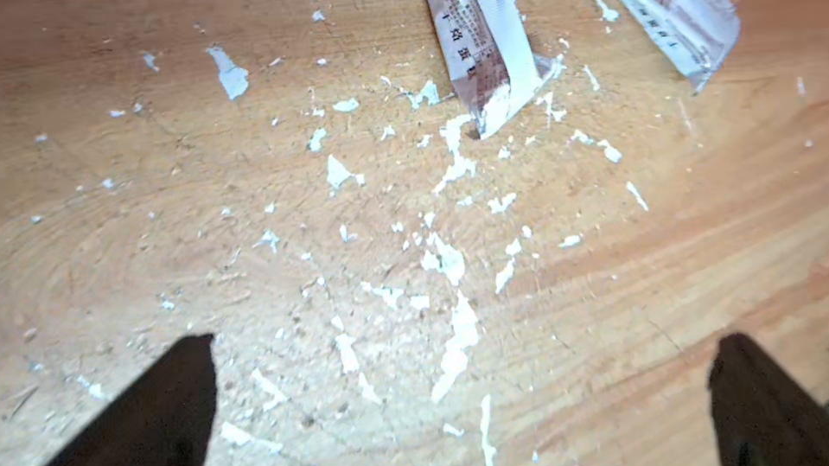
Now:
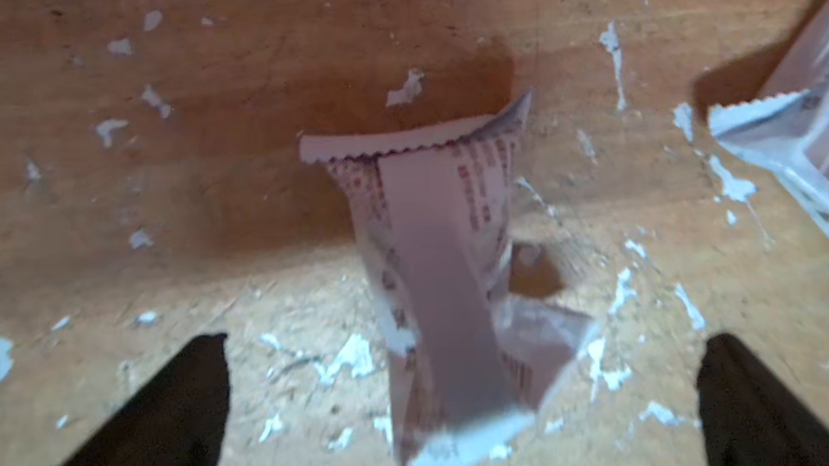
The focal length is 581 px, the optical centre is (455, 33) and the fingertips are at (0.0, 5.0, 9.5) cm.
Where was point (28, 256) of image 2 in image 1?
[258, 20]
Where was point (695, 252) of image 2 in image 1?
[592, 47]
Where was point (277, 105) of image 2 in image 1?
out of view
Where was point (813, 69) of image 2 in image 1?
out of view
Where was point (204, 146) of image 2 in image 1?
out of view
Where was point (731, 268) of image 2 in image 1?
[610, 58]
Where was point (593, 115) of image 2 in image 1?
out of view
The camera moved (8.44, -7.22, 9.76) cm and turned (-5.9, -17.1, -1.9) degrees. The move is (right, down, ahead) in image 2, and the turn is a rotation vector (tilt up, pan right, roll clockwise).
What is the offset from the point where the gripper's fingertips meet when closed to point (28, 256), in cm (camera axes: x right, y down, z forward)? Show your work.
Same point in image 1: (258, 20)
Lens distortion: small
Without the rotation = (258, 20) rotated by (5.9, 17.1, 1.9) degrees = (439, -42)
Shift in x = 439 − 28 = 411 px
Pixels from centre = 439 − 455 = -16 px
Depth = (focal length × move right − pixels from centre × move ahead) / shift = (581 × 8.44 − (-16) × 9.76) / 411 = (4903.64 − (-156.16)) / 411 = 5059.8 / 411 = 12.3 cm
Right of the camera ≈ -9.1 cm
Down from the camera ≈ 4.4 cm
From the fingertips = (right, down, depth) − fingertips = (-9.1, 4.4, 12.3) − (0.0, 5.0, 9.5) = (-9.1, -0.6, 2.8) cm
Would the fingertips close on that exact spot? no
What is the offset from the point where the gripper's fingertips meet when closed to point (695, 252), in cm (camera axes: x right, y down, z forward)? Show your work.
Same point in image 1: (592, 47)
Lens distortion: small
Without the rotation = (592, 47) rotated by (5.9, 17.1, 1.9) degrees = (797, -7)
Shift in y = -7 − 252 = -259 px
Pixels from centre = -7 − 33 = -40 px
Depth = (focal length × move down − pixels from centre × move ahead) / shift = (581 × (-7.22) − (-40) × 9.76) / (-259) = (-4194.82 − (-390.4)) / (-259) = -3804.42 / (-259) = 14.7 cm
Right of the camera ≈ 6.1 cm
Down from the camera ≈ 5.2 cm
From the fingertips = (right, down, depth) − fingertips = (6.1, 5.2, 14.7) − (0.0, 5.0, 9.5) = (6.1, 0.2, 5.2) cm
Would the fingertips close on that exact spot? no
